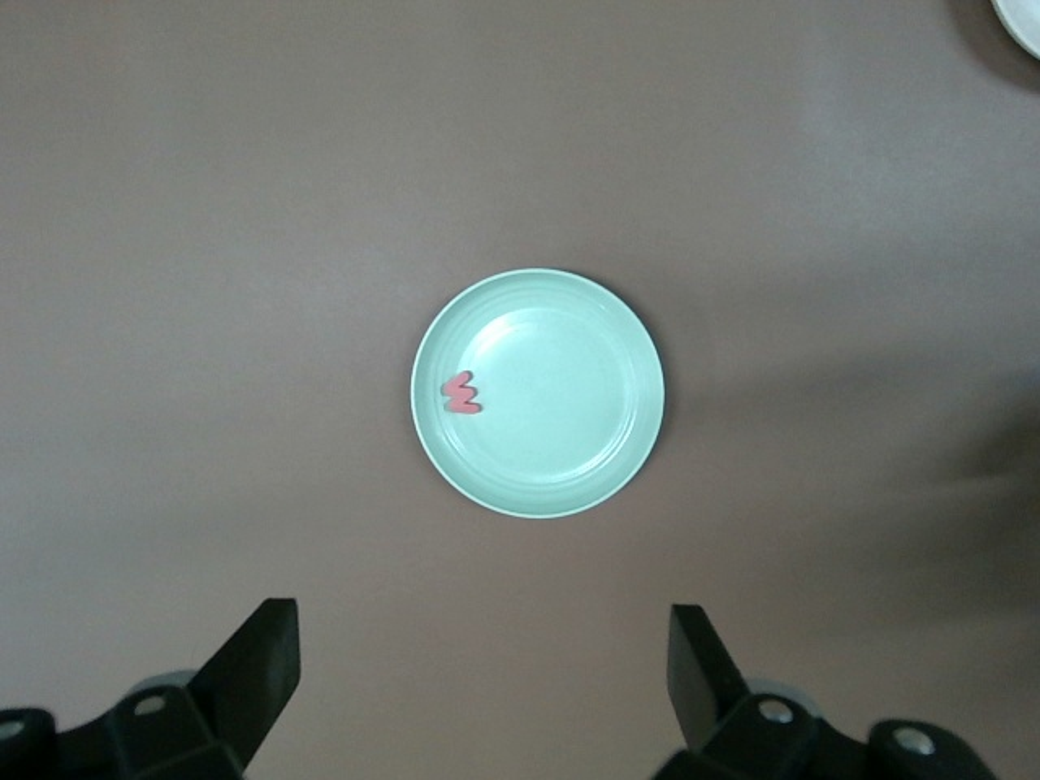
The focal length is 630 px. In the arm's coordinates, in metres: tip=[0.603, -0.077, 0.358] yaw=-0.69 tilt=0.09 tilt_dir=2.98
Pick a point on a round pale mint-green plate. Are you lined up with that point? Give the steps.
Round pale mint-green plate: at (540, 382)
Going straight down, the gripper lands at: (548, 413)
Gap right in the picture ≈ -0.006 m
Gap up in the picture ≈ 0.026 m
Picture right, in the arm's axes = (cos(yaw), sin(yaw)) = (cos(-0.69), sin(-0.69)) = (0.771, -0.637)
Picture up, in the arm's axes = (-sin(yaw), cos(yaw)) = (0.637, 0.771)
Move = gap right · picture right + gap up · picture up = -0.006 · (0.771, -0.637) + 0.026 · (0.637, 0.771) = (0.012, 0.024) m
Target = tip + move = (0.603, -0.077) + (0.012, 0.024) = (0.615, -0.053) m
Distance to move = √(0.012² + 0.024²) = 0.027 m
Lined up (within 0.02 m)? 0.027 ≥ 0.02, so no
